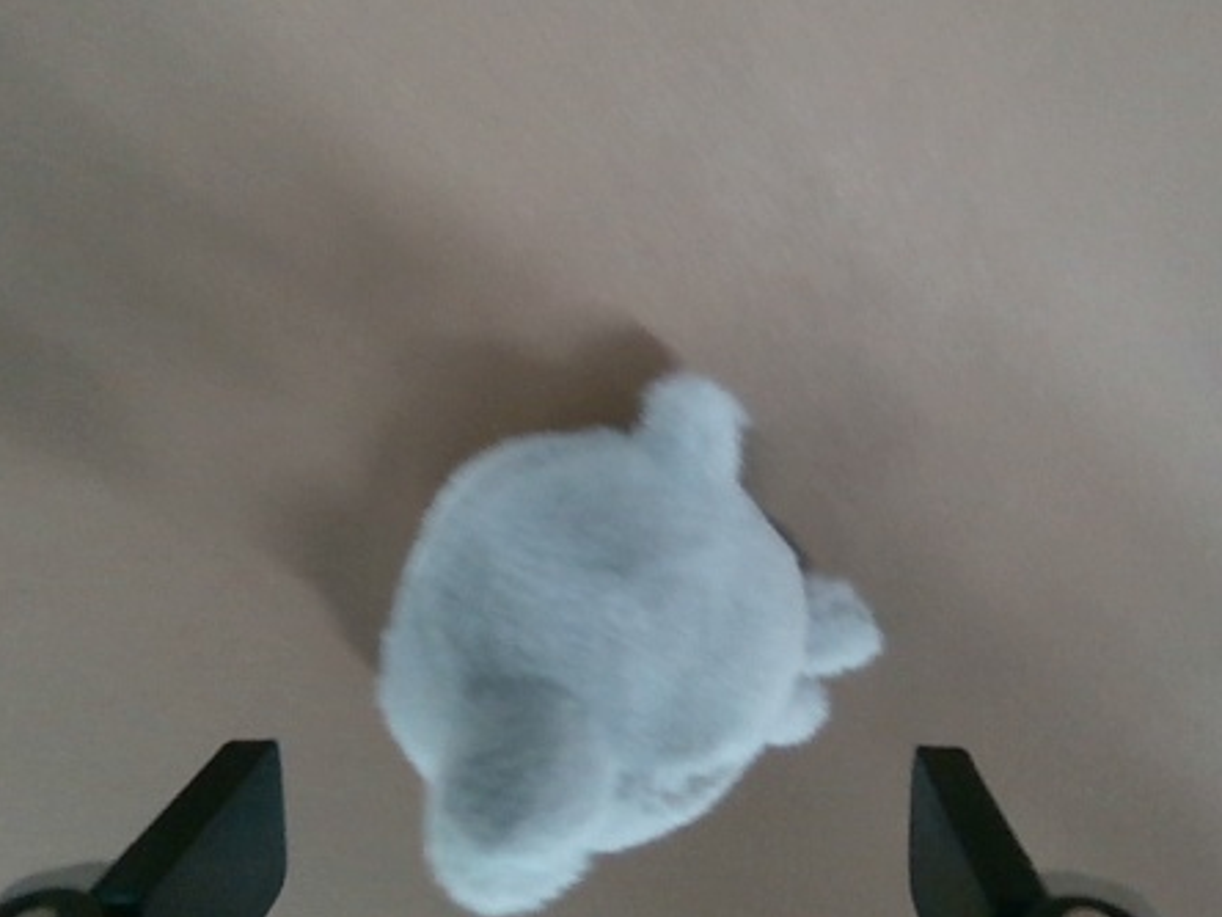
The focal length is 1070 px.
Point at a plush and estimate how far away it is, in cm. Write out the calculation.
Pixel: (609, 631)
Edge pixels: (400, 743), (776, 530)
Apparent size = √((776 − 400)² + (743 − 530)²) = 432 px
Real size ≈ 8.6 cm
Depth = focal length × real size ÷ apparent size = 1070 × 8.6 ÷ 432 = 21.3 cm
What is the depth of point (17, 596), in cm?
22.9
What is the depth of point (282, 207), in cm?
21.2
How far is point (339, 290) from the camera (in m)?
0.220
